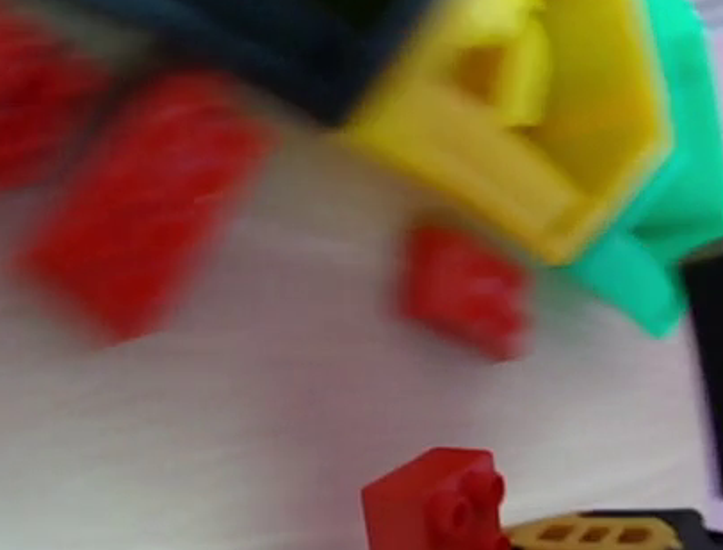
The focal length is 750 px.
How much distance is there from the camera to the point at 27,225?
15.7 centimetres

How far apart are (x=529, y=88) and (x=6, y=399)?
0.215 meters

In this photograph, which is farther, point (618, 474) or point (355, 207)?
point (618, 474)

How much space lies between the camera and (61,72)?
148 mm

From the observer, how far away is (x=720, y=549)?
160 mm

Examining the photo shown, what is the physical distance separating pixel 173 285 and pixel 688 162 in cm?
31.1

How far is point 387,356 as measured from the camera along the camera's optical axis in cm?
24.0

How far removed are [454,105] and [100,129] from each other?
0.322 feet

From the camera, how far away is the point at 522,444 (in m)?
0.296

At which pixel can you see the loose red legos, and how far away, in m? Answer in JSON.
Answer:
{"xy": [143, 203], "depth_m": 0.159}

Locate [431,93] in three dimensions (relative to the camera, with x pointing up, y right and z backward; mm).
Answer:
(50, 20, -202)

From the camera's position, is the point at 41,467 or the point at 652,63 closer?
the point at 41,467

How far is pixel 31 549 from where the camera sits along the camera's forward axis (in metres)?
0.144

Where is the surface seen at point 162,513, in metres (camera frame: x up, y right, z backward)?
(-0.058, -0.047, -0.170)

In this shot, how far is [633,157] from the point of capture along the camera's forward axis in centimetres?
26.3

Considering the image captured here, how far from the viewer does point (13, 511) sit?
0.142m

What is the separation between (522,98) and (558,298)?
105 millimetres
